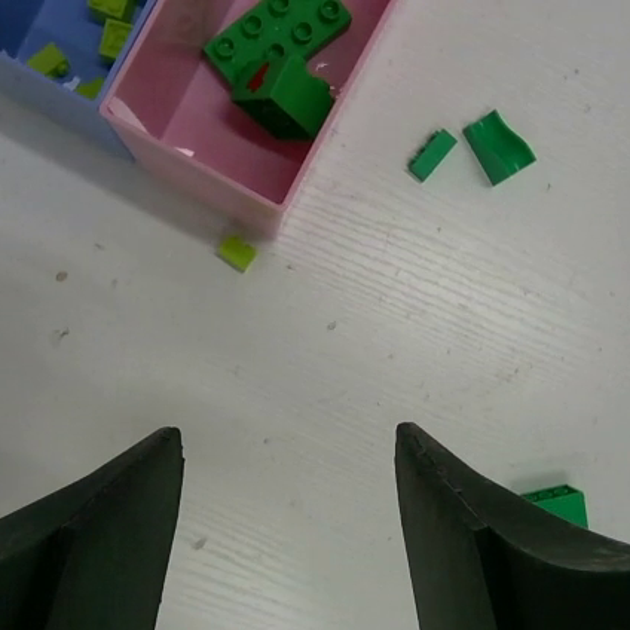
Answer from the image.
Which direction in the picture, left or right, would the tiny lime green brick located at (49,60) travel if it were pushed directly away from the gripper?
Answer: Left.
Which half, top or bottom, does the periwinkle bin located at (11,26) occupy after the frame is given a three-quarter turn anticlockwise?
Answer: Top.
